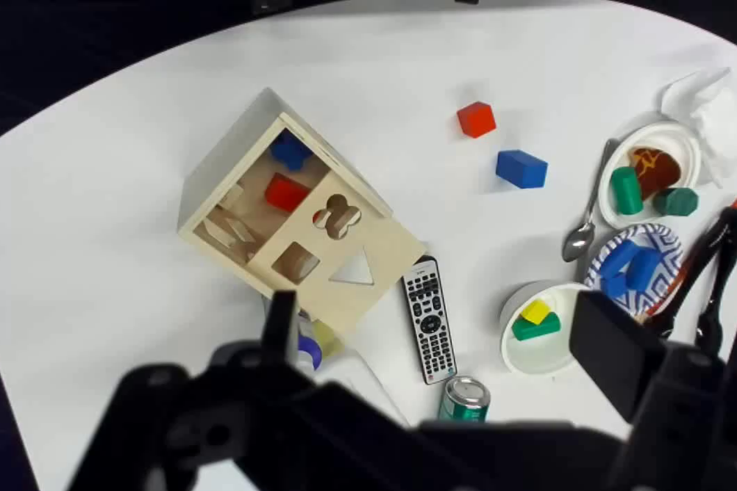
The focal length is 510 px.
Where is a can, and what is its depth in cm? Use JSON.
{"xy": [466, 399], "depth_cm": 72.7}
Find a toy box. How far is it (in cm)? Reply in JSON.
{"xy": [300, 224], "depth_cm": 46.9}
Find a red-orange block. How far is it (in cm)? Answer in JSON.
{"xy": [477, 120], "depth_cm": 56.8}
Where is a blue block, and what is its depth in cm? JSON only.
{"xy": [521, 169], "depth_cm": 57.9}
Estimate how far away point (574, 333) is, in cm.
15.9
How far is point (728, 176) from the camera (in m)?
0.716
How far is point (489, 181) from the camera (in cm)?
64.2
